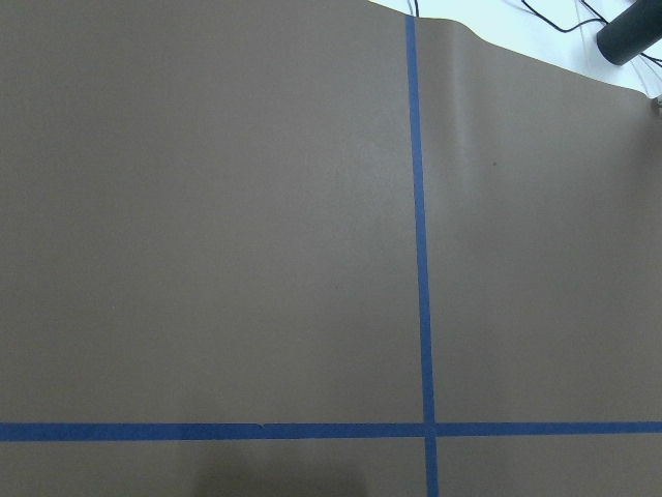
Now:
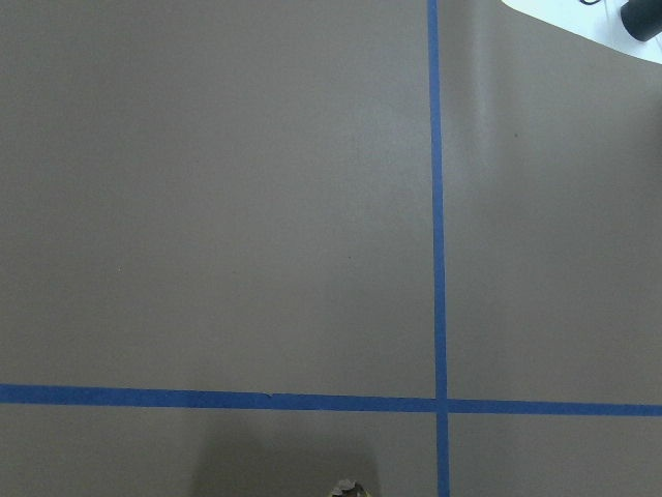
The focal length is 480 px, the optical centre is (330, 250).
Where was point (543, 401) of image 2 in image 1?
[530, 422]
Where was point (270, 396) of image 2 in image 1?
[262, 426]
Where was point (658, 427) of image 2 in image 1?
[645, 443]
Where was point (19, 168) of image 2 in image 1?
[17, 213]
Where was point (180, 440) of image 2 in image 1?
[175, 473]
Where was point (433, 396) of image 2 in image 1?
[422, 420]
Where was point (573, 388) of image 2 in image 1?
[559, 408]
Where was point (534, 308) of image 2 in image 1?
[518, 330]
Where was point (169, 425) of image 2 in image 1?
[163, 458]
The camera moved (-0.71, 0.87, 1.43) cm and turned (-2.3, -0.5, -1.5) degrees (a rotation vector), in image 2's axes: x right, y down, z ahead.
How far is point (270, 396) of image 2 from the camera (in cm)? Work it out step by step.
Same point in image 1: (262, 426)
Lens distortion: small
Without the rotation = (262, 426) rotated by (2.3, 0.5, 1.5) degrees = (263, 403)
Parallax in x = 263 − 270 = -7 px, too small to triangulate
Depth by eye ≈ 31.4 cm
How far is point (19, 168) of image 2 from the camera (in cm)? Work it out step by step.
Same point in image 1: (17, 213)
Lens distortion: small
Without the rotation = (17, 213) rotated by (2.3, 0.5, 1.5) degrees = (23, 186)
Parallax in y = 186 − 168 = 18 px
Pixels from centre = 186 − 250 = -64 px
Depth = (focal length × move down − pixels from centre × move ahead) / parallax = (480 × 0.87 − (-64) × 1.43) / 18 = (417.6 − (-91.52)) / 18 = 509.12 / 18 = 28.3 cm
